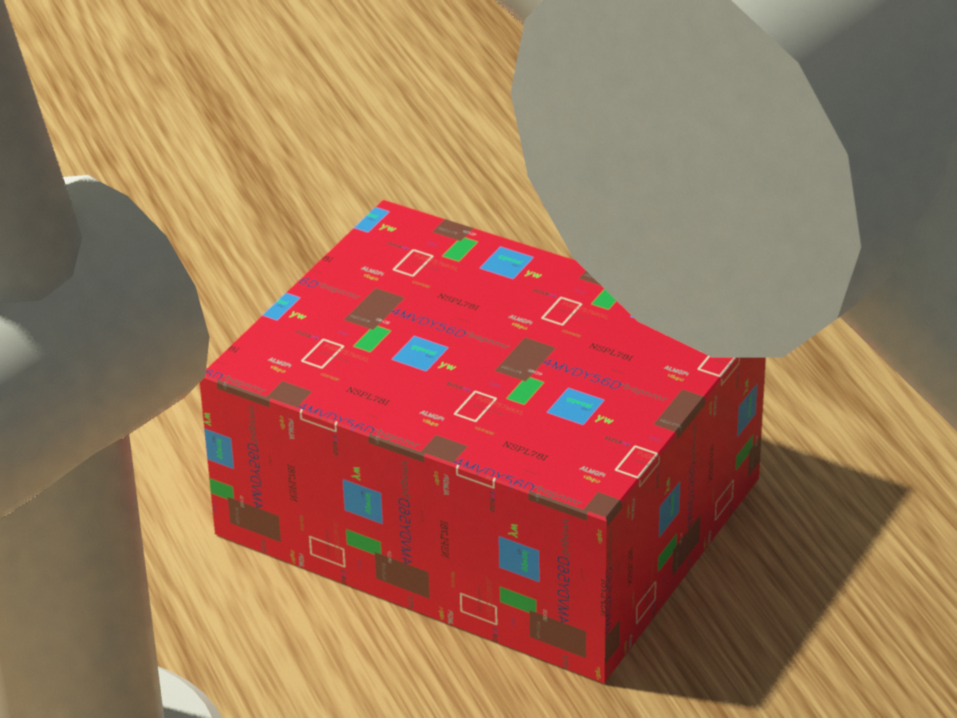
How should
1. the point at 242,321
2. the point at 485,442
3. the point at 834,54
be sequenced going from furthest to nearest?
the point at 242,321 > the point at 485,442 > the point at 834,54

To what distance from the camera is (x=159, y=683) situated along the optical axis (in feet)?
2.834

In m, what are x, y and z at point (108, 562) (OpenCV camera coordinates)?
(-0.107, 0.059, 0.803)

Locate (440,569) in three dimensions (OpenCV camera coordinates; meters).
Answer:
(-0.013, 0.073, 0.957)

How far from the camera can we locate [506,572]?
0.940 metres

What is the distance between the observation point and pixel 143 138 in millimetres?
1222

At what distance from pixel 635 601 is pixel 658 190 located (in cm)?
49.6

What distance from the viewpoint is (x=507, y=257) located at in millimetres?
1018

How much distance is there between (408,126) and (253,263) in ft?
0.392

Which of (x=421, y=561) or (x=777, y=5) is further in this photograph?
(x=421, y=561)

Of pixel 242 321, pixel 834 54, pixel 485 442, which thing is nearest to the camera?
pixel 834 54

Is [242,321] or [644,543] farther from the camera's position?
[242,321]

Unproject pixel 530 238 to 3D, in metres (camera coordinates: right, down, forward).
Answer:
(0.022, -0.050, 1.157)

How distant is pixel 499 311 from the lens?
0.991m

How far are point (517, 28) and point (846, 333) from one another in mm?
270

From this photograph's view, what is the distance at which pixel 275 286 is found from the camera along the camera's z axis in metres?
1.133

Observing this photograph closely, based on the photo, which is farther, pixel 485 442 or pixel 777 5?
pixel 485 442

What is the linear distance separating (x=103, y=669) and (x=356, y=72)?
1.622 ft

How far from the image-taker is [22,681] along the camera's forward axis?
821 mm

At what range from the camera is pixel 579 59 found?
46.4cm

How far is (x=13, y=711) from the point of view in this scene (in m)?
0.830

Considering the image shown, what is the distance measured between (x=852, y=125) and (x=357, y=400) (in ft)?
1.737

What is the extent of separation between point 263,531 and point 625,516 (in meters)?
0.149
